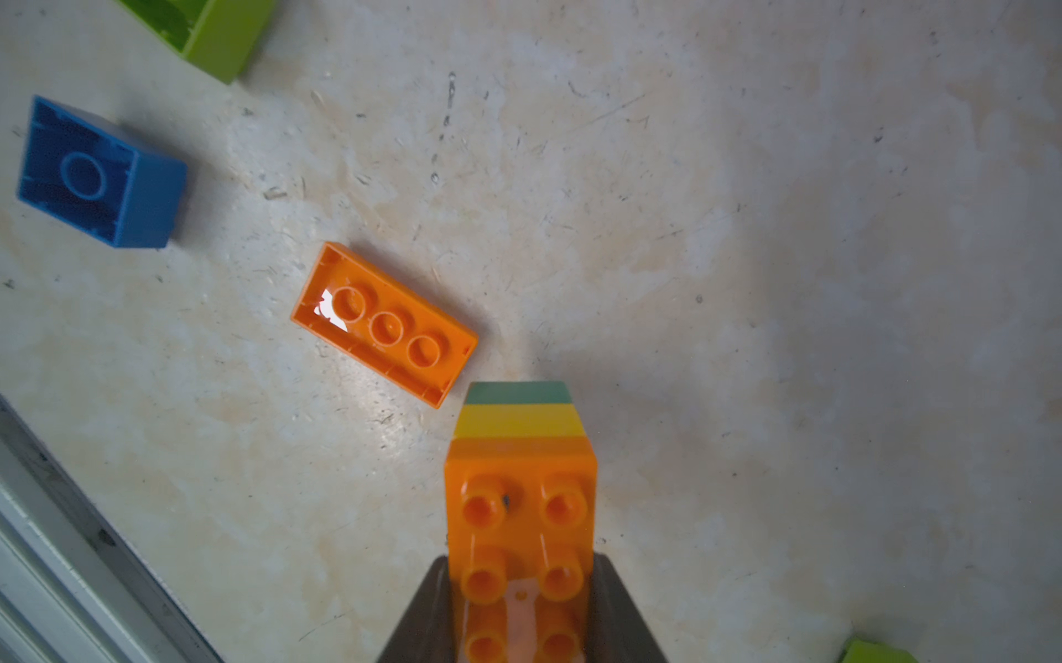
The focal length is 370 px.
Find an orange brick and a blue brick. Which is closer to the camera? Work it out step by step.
Orange brick: at (355, 307), depth ~ 14.3 cm
Blue brick: at (101, 180), depth ~ 12.0 cm
Depths: 12.0 < 14.3
Answer: blue brick
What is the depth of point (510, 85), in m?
0.133
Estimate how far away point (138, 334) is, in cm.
15.3
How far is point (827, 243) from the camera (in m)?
0.149
